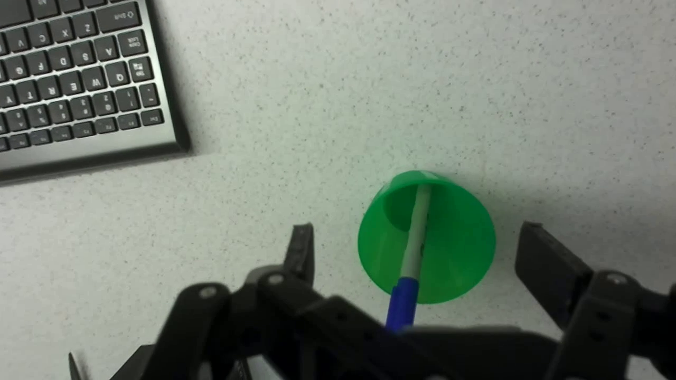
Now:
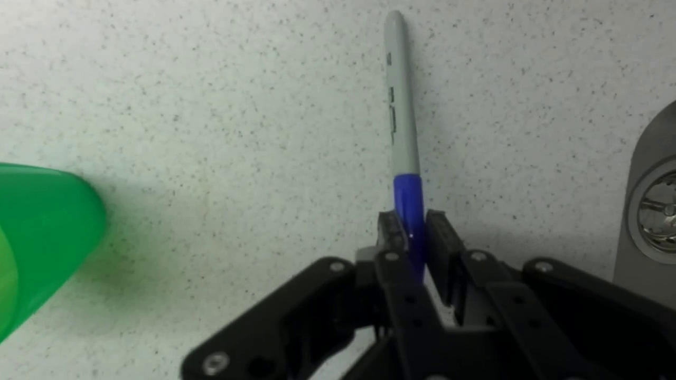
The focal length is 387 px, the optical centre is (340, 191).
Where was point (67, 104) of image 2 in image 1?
[384, 109]
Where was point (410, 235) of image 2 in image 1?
moved
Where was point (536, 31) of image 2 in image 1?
out of view
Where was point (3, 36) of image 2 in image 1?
[341, 67]
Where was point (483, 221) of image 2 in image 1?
out of view
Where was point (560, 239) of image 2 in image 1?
out of view
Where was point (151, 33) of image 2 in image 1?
[444, 48]
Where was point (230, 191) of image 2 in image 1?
[502, 159]
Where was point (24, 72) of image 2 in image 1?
[354, 91]
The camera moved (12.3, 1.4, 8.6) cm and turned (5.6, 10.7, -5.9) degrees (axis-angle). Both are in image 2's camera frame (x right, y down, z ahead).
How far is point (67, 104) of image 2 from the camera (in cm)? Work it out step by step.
Match in image 1: (384, 109)
Lens distortion: small
Without the rotation = (384, 109) rotated by (-5.6, -10.7, 5.9) degrees = (318, 149)
Shift in x = 318 - 67 = 251 px
Pixels from centre = 318 - 340 = -22 px
Depth = (focal length × move right - pixels from centre × move ahead) / shift = (387 × 12.3 - (-22) × 8.6) / 251 = (4760.1 - (-189.2)) / 251 = 4949.3 / 251 = 19.7 cm
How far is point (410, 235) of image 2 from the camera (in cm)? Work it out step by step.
Match in image 1: it moved, so can't triangulate
Depth by eye ≈ 16.8 cm
